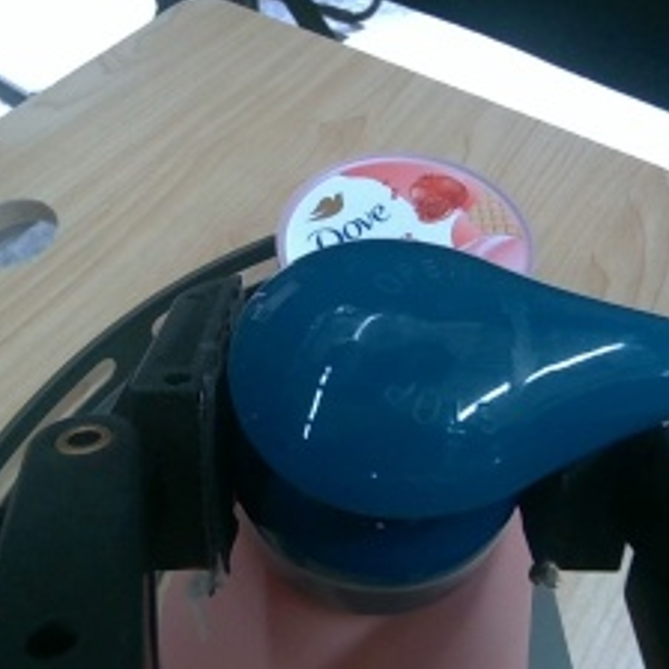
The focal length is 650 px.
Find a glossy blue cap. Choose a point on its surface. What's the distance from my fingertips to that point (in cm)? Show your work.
Where the fingertips would meet: pixel (364, 348), depth ~ 11.2 cm
Glossy blue cap: pixel (434, 377), depth ~ 7.4 cm
Forward = object depth - fingertip depth = 7.4 - 11.2 = -3.8 cm
Right of the fingertips ~ 0.4 cm
Down from the fingertips ~ 0.1 cm
Straight-line distance = sqrt(forward**2 + right**2 + down**2) = sqrt((-3.8)**2 + 0.4**2 + 0.1**2) = 3.8 cm
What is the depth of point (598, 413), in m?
0.074
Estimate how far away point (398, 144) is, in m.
0.383
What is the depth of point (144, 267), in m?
0.330
